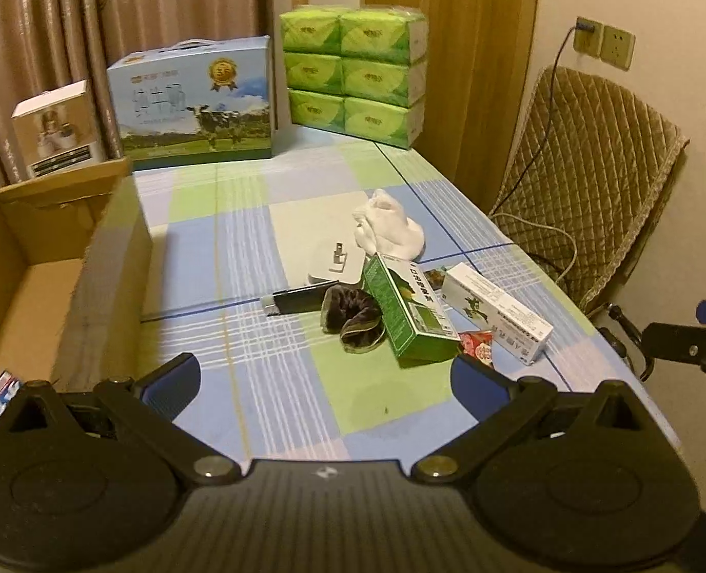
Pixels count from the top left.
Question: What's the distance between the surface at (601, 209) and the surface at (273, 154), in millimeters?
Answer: around 707 millimeters

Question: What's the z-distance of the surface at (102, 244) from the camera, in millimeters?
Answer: around 269 millimeters

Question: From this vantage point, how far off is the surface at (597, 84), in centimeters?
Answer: around 63.5 centimeters

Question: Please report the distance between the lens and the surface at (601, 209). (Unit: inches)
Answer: around 28.0 inches

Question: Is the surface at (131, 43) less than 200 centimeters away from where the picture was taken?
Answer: yes

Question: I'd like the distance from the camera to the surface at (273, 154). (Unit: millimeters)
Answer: around 650 millimeters

